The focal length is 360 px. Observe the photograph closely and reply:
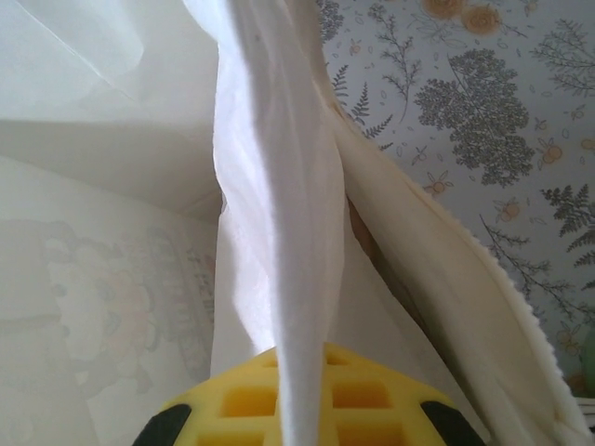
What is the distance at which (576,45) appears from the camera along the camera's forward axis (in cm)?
31.1

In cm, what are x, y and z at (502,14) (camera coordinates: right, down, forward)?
(18.7, -19.3, 33.2)

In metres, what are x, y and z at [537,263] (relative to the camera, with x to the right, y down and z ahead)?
(0.192, 0.033, 0.291)

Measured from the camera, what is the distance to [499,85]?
32.2 cm

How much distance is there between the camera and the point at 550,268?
28.8cm

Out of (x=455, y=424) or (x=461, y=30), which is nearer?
(x=455, y=424)

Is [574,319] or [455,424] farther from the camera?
[574,319]

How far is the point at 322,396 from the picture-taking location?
0.065m

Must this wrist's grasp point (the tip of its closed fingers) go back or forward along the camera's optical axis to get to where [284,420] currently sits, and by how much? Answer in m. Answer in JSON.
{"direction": "back", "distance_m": 0.036}

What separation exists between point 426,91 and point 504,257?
0.165 metres

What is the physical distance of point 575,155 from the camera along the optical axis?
297 millimetres

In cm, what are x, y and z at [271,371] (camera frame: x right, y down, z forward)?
(-0.6, 3.1, 7.4)

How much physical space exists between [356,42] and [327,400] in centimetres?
37.4

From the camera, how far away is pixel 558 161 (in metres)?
0.299

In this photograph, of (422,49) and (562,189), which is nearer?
(562,189)

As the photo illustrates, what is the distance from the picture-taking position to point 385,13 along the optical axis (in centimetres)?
36.3

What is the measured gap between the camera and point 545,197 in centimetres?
29.7

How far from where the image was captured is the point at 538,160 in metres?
0.303

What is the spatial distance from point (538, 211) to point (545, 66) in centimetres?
13.0

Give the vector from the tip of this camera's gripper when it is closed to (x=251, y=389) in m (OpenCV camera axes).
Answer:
(-0.011, -0.003, -0.023)

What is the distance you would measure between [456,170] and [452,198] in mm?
26

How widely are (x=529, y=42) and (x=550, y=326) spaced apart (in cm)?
24.7

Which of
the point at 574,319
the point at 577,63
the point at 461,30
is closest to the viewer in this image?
the point at 574,319

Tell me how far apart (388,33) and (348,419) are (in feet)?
1.247

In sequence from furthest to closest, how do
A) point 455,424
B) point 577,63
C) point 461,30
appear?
point 461,30 → point 577,63 → point 455,424

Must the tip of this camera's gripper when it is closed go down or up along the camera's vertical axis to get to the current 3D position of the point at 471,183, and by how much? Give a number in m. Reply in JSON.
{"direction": "up", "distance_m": 0.070}

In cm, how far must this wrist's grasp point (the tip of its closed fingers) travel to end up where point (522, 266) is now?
26.9
